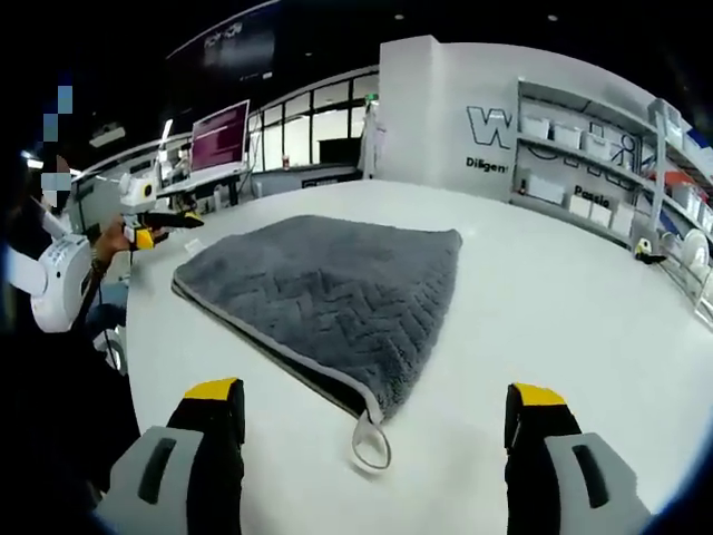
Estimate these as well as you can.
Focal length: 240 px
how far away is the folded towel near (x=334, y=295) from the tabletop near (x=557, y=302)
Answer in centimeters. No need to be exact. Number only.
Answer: 29
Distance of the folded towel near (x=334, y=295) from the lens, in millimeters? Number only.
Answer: 226
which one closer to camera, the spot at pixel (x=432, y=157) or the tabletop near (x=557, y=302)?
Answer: tabletop near (x=557, y=302)
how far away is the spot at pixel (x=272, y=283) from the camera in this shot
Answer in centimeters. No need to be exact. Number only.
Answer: 25
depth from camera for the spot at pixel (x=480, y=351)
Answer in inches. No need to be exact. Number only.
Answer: 7
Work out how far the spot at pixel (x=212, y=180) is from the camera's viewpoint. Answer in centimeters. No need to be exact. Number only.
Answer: 53
